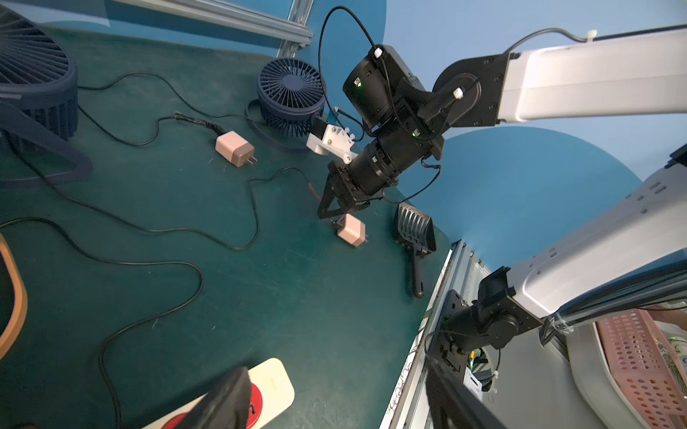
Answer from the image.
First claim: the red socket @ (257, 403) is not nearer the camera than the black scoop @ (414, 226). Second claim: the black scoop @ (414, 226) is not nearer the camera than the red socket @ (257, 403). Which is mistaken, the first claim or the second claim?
The first claim
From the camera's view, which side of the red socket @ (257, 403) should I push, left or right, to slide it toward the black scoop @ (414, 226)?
Left
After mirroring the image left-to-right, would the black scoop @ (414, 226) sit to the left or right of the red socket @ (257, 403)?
Left
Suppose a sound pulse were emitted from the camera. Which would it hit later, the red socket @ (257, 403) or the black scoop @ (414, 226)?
The black scoop
